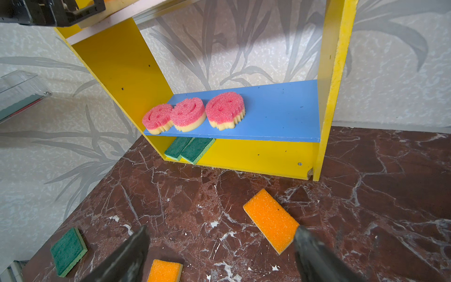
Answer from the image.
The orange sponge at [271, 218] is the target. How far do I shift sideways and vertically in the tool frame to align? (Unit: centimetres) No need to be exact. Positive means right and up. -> 12, -21
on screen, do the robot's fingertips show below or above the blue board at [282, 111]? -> below
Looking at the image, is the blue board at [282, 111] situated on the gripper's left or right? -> right
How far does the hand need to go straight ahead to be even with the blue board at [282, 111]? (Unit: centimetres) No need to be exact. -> 30
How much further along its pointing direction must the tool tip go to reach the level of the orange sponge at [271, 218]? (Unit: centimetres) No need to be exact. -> 18
